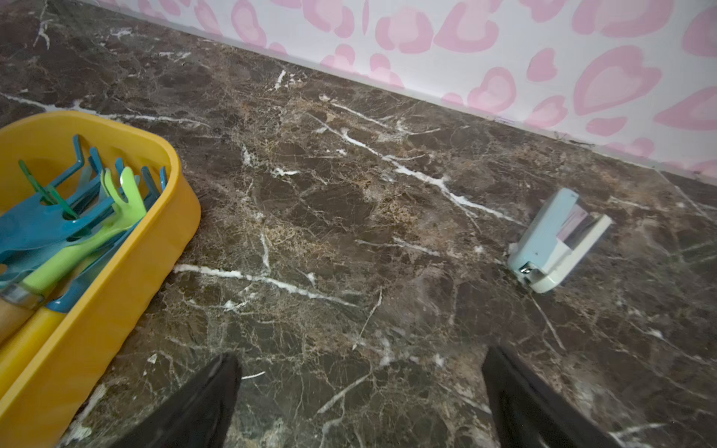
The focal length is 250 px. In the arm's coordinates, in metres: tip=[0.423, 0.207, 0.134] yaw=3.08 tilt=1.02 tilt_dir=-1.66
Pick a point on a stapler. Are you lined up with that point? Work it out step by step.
Stapler: pixel (564, 232)
Where the gripper would land if it went straight down: (355, 380)
Gap right in the picture ≈ 0.192 m
Gap up in the picture ≈ 0.114 m
Picture right, in the arm's axes = (cos(yaw), sin(yaw)) = (cos(3.08), sin(3.08)) = (-0.998, 0.062)
Picture up, in the arm's axes = (-sin(yaw), cos(yaw)) = (-0.062, -0.998)
Move = gap right * picture right + gap up * picture up = 0.192 * (-0.998, 0.062) + 0.114 * (-0.062, -0.998) = (-0.199, -0.102) m
Goal = tip + move = (0.423, 0.207) + (-0.199, -0.102) = (0.224, 0.105) m
Distance to move = sqrt((-0.199)^2 + (-0.102)^2) = 0.224 m
Lined up (within 0.02 m)? 0.224 >= 0.02, so no
